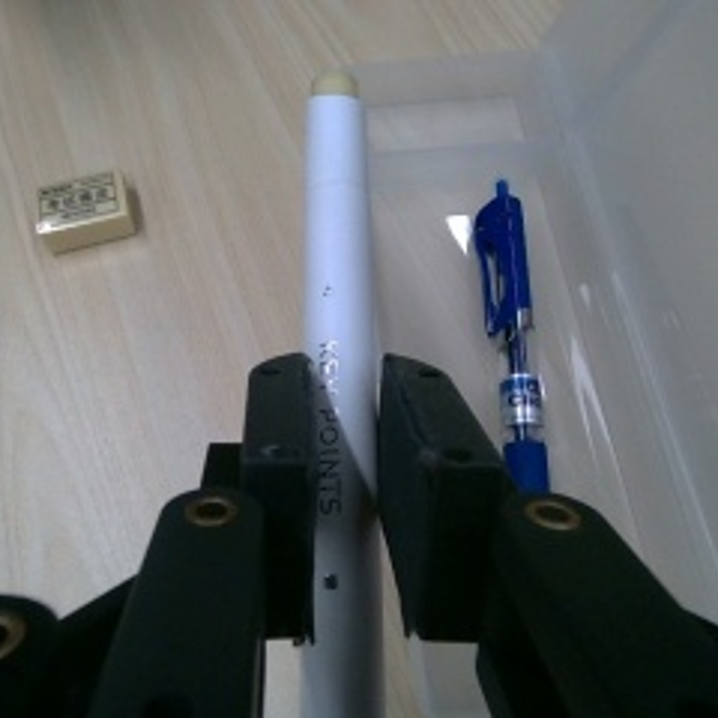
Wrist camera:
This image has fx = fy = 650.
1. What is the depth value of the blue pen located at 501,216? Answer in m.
0.215
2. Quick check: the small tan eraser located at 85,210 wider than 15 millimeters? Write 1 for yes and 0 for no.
1
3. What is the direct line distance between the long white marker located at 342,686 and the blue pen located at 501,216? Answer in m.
0.176
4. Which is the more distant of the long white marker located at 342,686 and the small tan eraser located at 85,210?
small tan eraser
